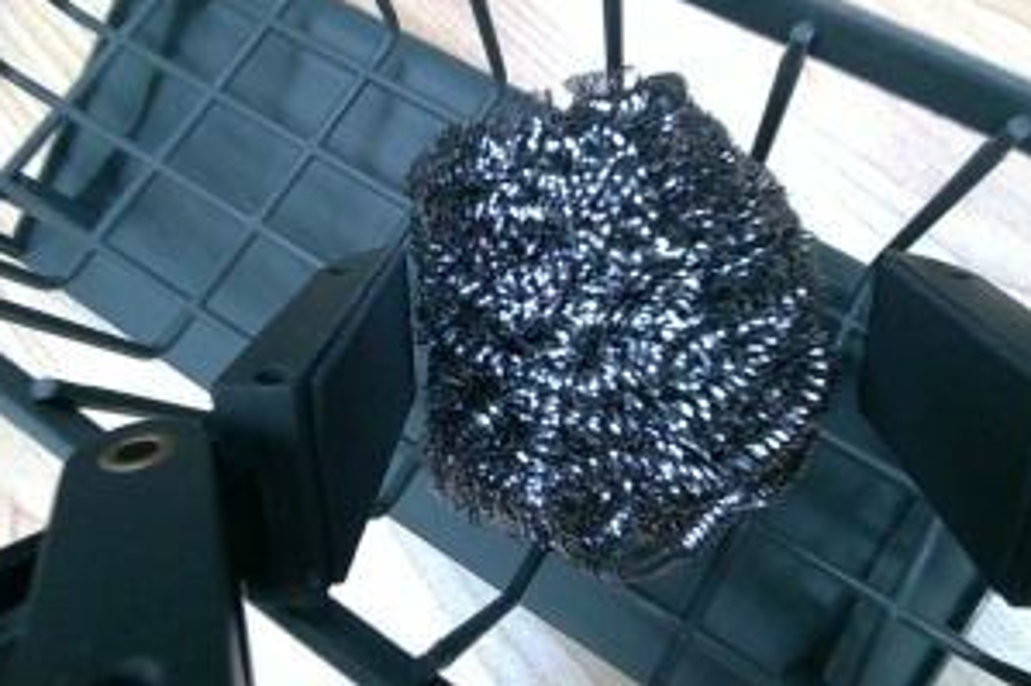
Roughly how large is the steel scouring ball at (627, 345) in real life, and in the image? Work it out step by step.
True size ≈ 5.6 cm
Edge pixels: (594, 72), (655, 572)
Size in pixels = √((655 - 594)² + (572 - 72)²) = 504 px
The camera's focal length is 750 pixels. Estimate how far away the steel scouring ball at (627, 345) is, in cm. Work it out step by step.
Distance from the camera = focal length × true size / size in pixels = 750 × 5.6 / 504 = 8.3 cm
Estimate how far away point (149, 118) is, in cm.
17.6
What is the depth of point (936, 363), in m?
0.084
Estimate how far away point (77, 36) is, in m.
0.221
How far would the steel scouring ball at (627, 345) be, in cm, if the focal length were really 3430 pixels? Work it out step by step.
Distance from the camera = focal length × true size / size in pixels = 3430 × 5.6 / 504 = 38.1 cm
